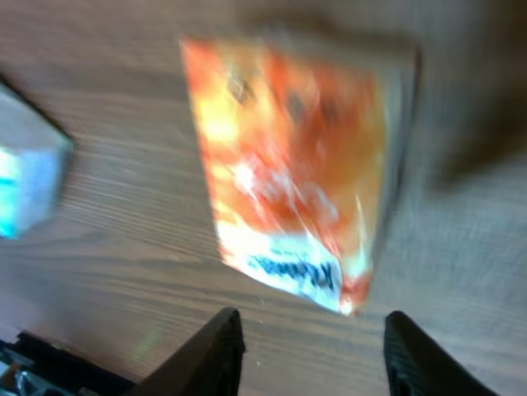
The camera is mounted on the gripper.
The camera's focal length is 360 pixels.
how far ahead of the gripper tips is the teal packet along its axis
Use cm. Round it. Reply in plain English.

It's 7 cm.

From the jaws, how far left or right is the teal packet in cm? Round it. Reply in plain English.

12 cm to the left, approximately.

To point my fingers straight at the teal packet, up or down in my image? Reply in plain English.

Direction: up.

